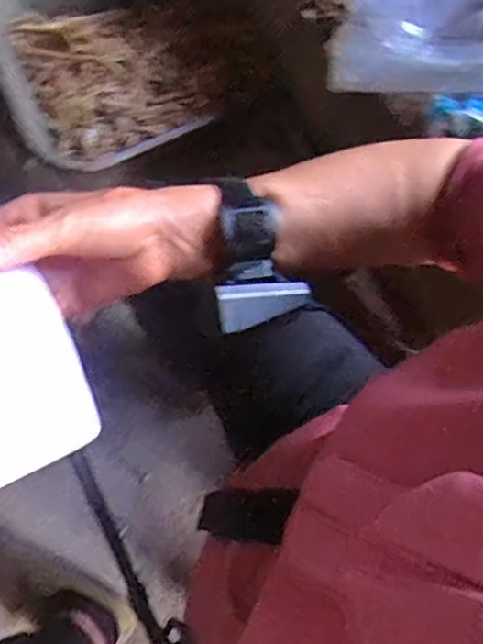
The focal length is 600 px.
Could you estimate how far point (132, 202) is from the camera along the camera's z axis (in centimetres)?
34.4

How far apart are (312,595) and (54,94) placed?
87.6cm

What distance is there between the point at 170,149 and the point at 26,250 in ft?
2.246

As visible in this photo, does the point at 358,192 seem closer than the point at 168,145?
Yes

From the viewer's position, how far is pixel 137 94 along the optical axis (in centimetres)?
92.6

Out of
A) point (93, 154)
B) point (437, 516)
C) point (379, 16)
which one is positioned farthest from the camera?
point (93, 154)

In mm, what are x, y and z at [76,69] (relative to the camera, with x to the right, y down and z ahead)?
(-270, -413, 934)

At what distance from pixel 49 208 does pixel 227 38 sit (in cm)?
83.5

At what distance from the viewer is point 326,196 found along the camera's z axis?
0.374m

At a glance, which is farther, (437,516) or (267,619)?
(267,619)

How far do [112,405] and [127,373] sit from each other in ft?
0.186

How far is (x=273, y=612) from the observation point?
30.9 cm

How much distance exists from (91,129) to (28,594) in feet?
2.204

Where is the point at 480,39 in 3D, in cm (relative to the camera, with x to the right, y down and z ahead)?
(27.4, -32.4, 67.0)

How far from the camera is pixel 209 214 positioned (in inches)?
14.17

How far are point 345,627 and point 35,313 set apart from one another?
0.211 meters

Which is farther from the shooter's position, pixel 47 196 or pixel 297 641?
pixel 47 196

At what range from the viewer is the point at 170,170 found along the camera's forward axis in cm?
97.8

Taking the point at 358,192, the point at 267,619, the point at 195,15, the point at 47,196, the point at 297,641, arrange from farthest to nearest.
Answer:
the point at 195,15 > the point at 358,192 > the point at 47,196 > the point at 267,619 > the point at 297,641

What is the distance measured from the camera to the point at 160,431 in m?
0.950

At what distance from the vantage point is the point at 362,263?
0.430 metres

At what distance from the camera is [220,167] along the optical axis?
97.2 cm

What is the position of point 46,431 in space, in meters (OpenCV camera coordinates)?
(-0.102, 0.057, 0.316)
